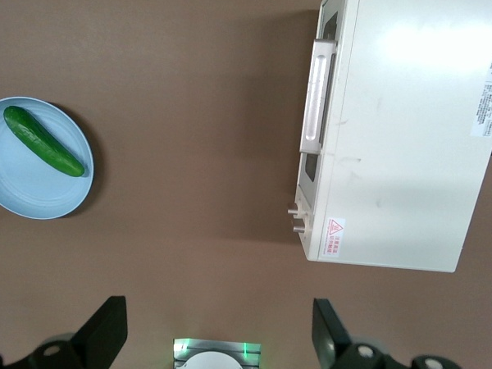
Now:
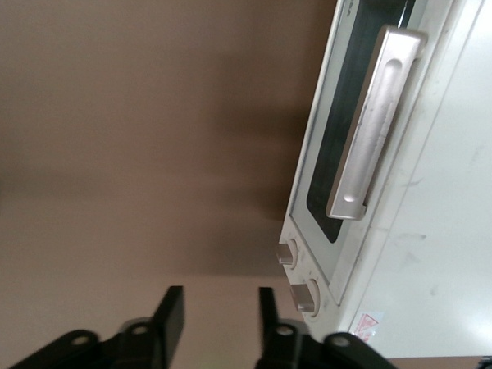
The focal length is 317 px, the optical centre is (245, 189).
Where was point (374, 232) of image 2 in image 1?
[325, 156]
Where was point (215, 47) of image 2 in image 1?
[241, 72]
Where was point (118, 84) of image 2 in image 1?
[182, 99]
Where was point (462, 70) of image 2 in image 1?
[355, 55]
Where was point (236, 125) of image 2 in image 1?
[258, 123]
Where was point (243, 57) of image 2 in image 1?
[259, 77]
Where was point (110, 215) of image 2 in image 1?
[175, 188]
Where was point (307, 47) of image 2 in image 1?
[302, 68]
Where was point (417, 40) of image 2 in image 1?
[331, 44]
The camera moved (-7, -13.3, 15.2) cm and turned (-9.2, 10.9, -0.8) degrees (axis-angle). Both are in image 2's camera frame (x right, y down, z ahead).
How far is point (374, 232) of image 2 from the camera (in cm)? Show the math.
Same point in image 1: (325, 156)
Lens distortion: small
Without the rotation = (325, 156) rotated by (9.2, -10.9, 0.8) degrees = (265, 106)
Disparity in y = 106 - 232 = -126 px
Pixels from centre = 106 - 189 = -83 px
Depth = (focal length × move down - pixels from centre × move ahead) / disparity = (317 × (-13.3) - (-83) × 15.2) / (-126) = (-4216.1 - (-1261.6)) / (-126) = -2954.5 / (-126) = 23.4 cm
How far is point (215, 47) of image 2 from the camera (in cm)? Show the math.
Same point in image 1: (241, 72)
Lens distortion: small
Without the rotation = (241, 72) rotated by (9.2, -10.9, 0.8) degrees = (179, 6)
Disparity in y = 6 - 47 = -41 px
Pixels from centre = 6 - 189 = -183 px
Depth = (focal length × move down - pixels from centre × move ahead) / disparity = (317 × (-13.3) - (-183) × 15.2) / (-41) = (-4216.1 - (-2781.6)) / (-41) = -1434.5 / (-41) = 35.0 cm
